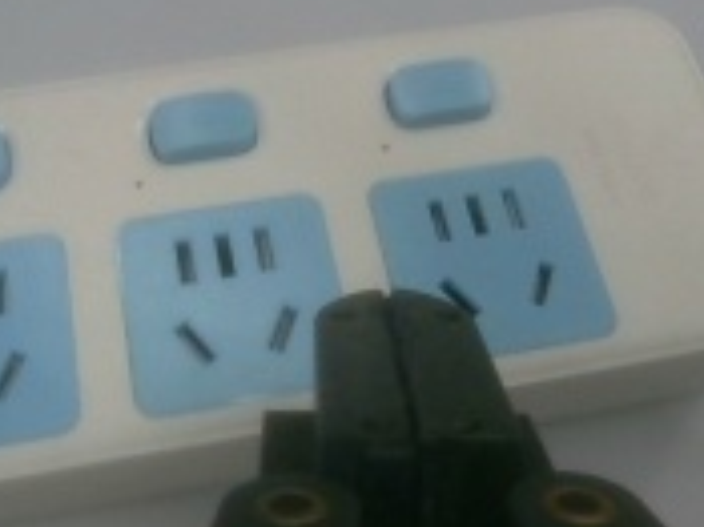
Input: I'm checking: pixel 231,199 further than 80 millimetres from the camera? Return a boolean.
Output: True
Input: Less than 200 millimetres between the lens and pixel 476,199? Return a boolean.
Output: True
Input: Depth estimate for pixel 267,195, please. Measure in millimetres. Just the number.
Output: 148
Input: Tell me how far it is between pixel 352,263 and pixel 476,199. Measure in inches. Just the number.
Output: 1.0
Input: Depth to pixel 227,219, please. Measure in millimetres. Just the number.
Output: 145
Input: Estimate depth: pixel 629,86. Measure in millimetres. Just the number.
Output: 166
